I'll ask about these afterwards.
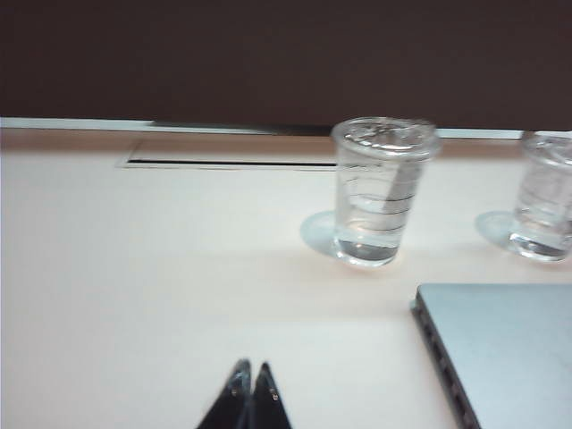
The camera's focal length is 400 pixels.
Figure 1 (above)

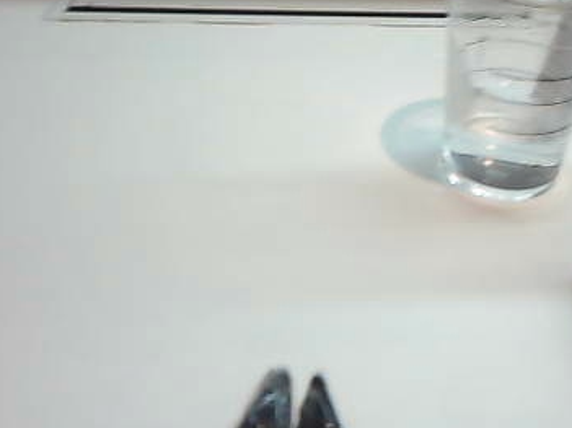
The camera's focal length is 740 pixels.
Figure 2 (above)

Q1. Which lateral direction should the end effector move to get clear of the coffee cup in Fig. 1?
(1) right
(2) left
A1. 2

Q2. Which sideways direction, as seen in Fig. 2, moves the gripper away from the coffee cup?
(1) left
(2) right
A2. 1

